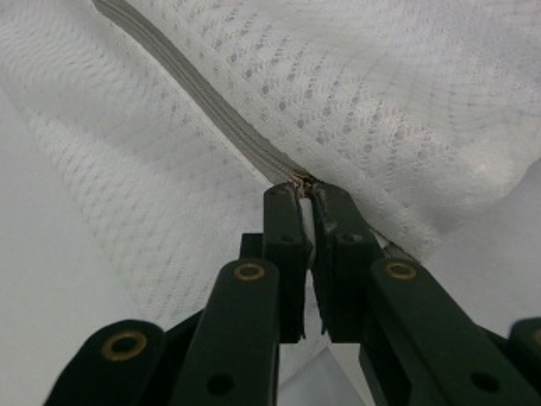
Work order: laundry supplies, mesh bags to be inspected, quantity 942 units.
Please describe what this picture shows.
A black two-fingered gripper is positioned at the zipper of a white mesh fabric item that rests on a pale surface.
Depth reading at pixel column 203, row 261 in millimetres? Answer in a sentence.
That's 120 mm.
Along the viewing direction, how far away is the zipper at column 202, row 93 in millimetres? Tell me briefly.
Looks like 132 mm.
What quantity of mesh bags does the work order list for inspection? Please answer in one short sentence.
The work order lists 942 units for inspection.
Say the depth of pixel column 22, row 345. Measure in millimetres. Tell me briefly.
Maybe 140 mm.
Distance of pixel column 536, row 251 relative to the zipper at column 202, row 93 in millimetres? Tell me briefly.
Just about 119 mm.
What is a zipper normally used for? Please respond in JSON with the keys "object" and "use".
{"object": "zipper", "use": "opening and closing an item made of fabric or similar material"}
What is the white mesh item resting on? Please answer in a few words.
On a pale, plain surface.
